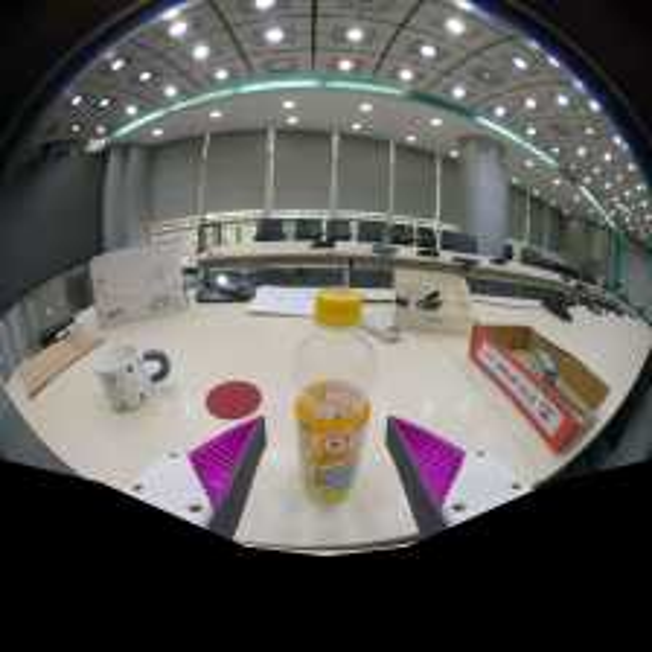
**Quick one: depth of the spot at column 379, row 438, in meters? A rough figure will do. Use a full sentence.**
The spot at column 379, row 438 sits 0.30 meters from the camera.

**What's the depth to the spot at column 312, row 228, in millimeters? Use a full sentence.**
The distance between the lens and the spot at column 312, row 228 is 4659 millimeters.

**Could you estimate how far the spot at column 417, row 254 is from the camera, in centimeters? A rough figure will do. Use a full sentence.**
In camera coordinates, the spot at column 417, row 254 has a depth of 203 centimeters.

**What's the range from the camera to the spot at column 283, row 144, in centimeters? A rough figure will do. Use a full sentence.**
The camera sees the spot at column 283, row 144 at a depth of 421 centimeters.

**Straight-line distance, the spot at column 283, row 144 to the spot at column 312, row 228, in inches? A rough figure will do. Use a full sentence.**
Measured in 3D, the distance from the spot at column 283, row 144 to the spot at column 312, row 228 is 80 inches.

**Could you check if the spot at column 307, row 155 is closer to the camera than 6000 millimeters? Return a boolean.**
true

